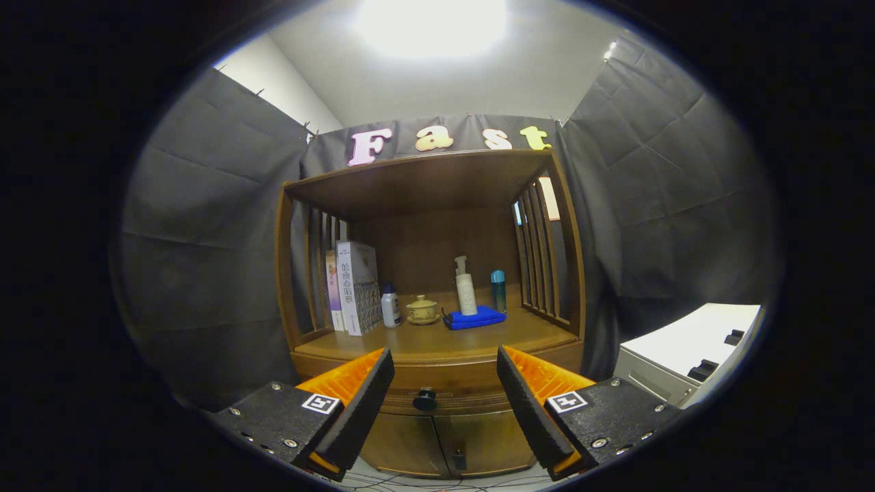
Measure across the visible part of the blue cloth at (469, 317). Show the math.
True size ~ 13.6 cm
Edges: (443, 322), (499, 312)
Apparent size = sqrt((499 - 443)**2 + (322 - 312)**2) = 57 px
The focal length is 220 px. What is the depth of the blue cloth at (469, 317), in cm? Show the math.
Depth = focal length * true size / apparent size = 220 * 13.6 / 57 = 52.5 cm
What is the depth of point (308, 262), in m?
0.444
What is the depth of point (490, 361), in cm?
30.4
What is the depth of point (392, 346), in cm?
39.3
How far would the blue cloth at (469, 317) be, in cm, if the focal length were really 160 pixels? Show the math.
Depth = focal length * true size / apparent size = 160 * 13.6 / 57 = 38.2 cm
